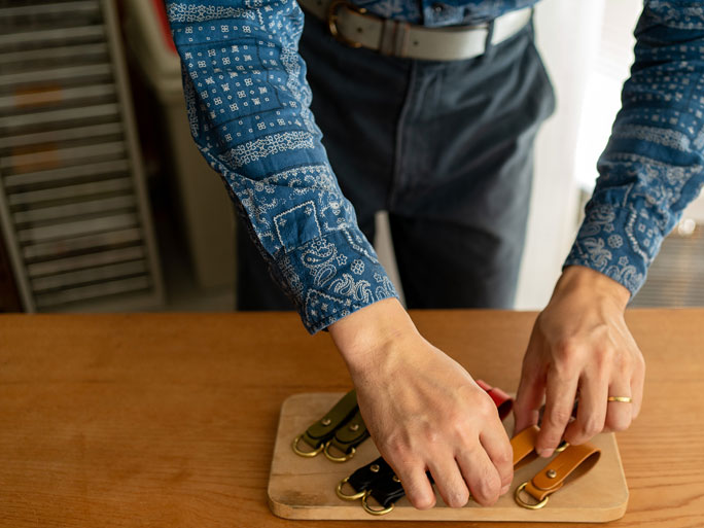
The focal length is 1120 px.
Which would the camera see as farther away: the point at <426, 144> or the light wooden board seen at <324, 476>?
the point at <426, 144>

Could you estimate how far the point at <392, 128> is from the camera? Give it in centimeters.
121.8 centimeters

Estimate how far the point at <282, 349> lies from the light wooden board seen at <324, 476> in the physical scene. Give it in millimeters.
192 millimeters

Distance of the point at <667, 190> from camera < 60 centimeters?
no

